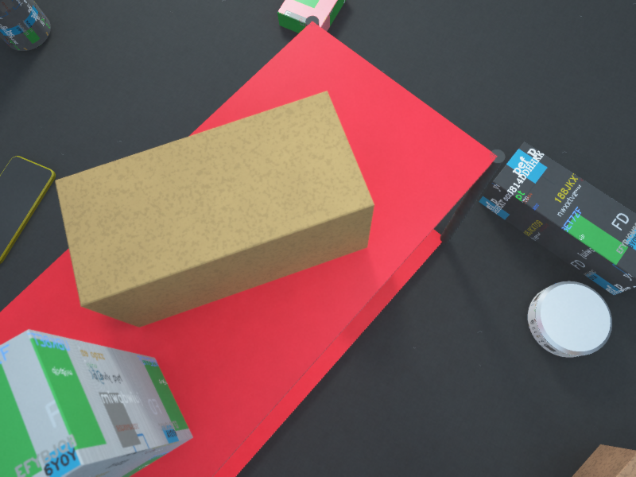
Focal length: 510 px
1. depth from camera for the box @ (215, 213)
12.7in
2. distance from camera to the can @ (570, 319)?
22.9in
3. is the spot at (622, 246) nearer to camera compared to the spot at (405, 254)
No
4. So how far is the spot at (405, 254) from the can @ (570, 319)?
11.4in
